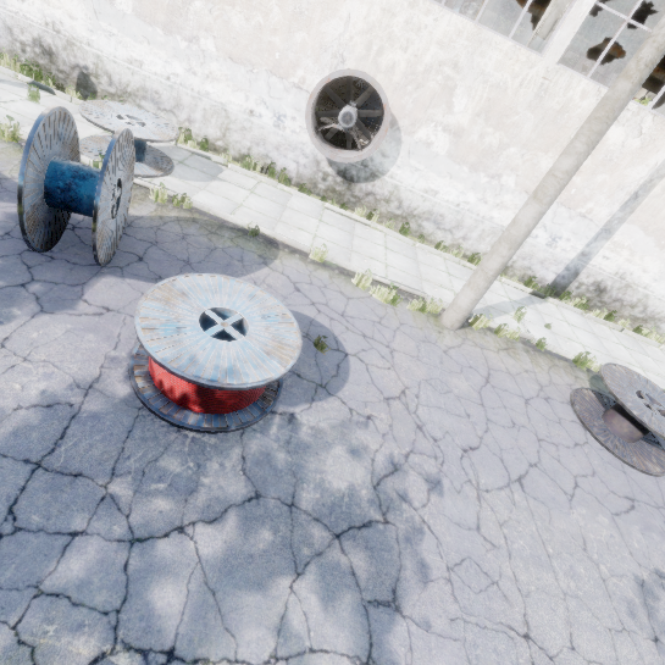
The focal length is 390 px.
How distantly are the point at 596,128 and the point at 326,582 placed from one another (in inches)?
300

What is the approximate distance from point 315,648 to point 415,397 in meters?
3.87

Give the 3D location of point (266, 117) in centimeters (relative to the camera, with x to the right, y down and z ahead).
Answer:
(-188, -611, 1069)

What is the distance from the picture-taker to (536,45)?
11.5 metres

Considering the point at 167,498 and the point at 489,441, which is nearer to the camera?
the point at 167,498

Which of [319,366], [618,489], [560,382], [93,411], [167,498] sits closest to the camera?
[167,498]

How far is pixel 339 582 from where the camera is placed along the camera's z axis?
4.16 metres

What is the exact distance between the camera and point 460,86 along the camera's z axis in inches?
388

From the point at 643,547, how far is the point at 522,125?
966cm

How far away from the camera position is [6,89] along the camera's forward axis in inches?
367

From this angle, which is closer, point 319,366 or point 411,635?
point 411,635

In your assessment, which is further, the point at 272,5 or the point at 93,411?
the point at 272,5

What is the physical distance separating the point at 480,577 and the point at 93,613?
4.05 metres

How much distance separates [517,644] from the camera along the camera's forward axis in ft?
14.5

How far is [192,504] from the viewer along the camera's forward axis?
4.12 metres

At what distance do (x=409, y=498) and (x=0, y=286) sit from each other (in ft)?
20.1

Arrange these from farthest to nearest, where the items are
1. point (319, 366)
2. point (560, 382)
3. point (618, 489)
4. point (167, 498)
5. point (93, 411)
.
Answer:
1. point (560, 382)
2. point (618, 489)
3. point (319, 366)
4. point (93, 411)
5. point (167, 498)

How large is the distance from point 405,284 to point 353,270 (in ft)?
4.82

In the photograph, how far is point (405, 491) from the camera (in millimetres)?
5289

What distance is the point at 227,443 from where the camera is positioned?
188 inches

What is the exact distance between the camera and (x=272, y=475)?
4.71 m

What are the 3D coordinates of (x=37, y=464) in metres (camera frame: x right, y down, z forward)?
(-2.90, 1.28, 3.82)

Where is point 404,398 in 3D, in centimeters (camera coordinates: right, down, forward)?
(119, 108, 662)
